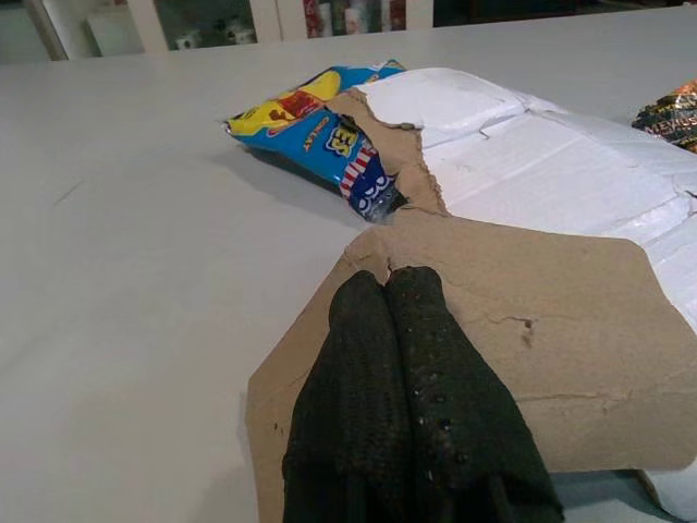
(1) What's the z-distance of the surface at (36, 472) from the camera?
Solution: 13.7 centimetres
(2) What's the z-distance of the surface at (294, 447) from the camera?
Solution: 6.2 centimetres
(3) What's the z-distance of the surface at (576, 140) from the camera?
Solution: 21.4 centimetres
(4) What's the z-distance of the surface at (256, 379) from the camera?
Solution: 14.3 centimetres
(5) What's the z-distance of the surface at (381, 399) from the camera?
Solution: 6.1 centimetres
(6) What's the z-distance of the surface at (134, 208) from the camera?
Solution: 26.7 centimetres
